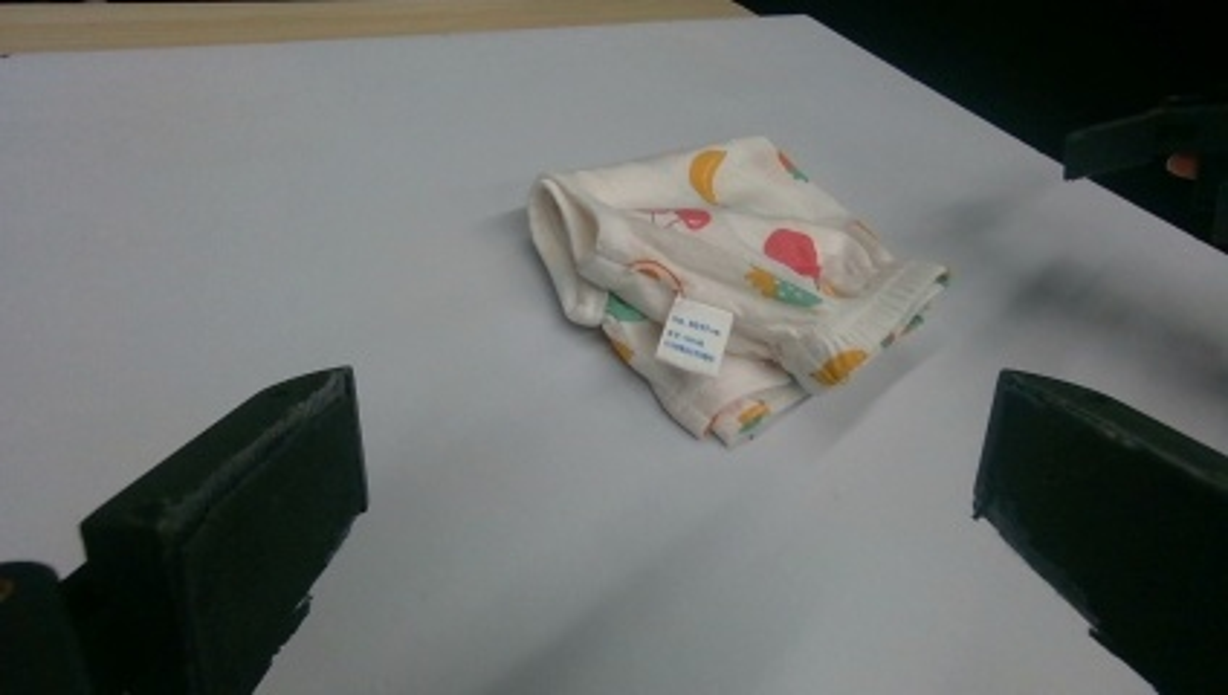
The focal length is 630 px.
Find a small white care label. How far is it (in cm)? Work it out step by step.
Position in the image: (687, 348)
Edges: (663, 327), (724, 345)
Size in the image = √((724 − 663)² + (345 − 327)²) = 64 px
Actual size ≈ 2.0 cm
Distance from the camera = focal length × actual size ÷ size in the image = 630 × 2.0 ÷ 64 = 19.7 cm
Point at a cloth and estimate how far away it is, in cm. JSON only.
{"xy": [705, 224], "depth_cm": 25.3}
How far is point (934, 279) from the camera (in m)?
0.246
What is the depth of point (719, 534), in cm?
18.5
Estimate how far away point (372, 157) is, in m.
0.270
